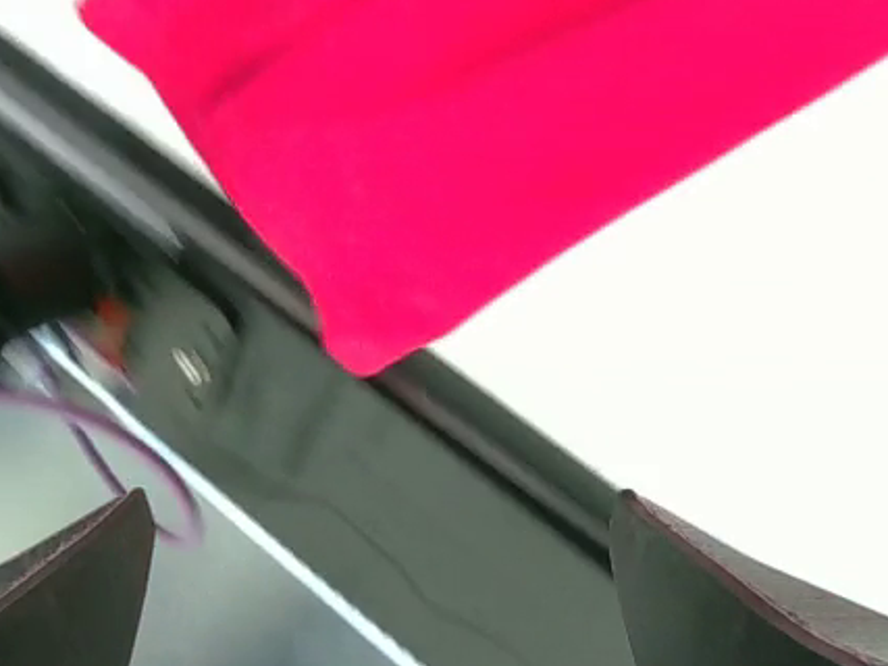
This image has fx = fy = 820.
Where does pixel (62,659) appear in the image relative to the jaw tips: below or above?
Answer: Below.
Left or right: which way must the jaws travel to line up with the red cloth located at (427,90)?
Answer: Right.
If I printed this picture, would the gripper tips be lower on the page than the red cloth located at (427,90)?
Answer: Yes.
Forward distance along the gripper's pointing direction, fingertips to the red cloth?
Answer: 6.9 in.
